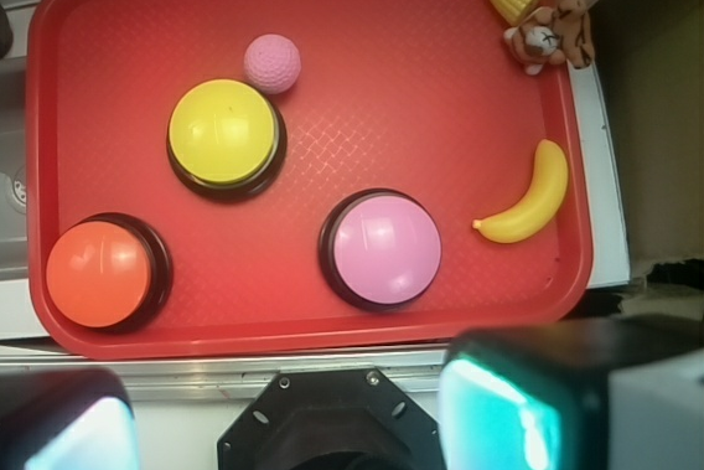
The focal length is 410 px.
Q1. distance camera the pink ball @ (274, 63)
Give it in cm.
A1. 27.9

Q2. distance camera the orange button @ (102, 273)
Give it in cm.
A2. 27.5

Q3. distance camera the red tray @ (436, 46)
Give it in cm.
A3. 31.3

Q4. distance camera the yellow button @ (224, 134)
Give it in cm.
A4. 27.1

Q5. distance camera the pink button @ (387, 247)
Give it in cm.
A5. 27.2

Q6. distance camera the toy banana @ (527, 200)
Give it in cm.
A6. 28.7

